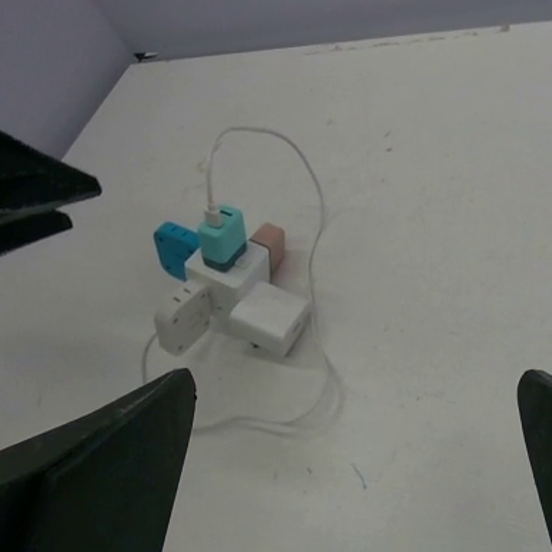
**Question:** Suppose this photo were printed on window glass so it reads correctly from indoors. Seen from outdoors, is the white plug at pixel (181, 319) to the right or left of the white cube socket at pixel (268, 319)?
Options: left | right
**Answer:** right

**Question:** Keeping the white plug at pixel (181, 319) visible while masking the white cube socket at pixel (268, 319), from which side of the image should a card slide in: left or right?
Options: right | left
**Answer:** right

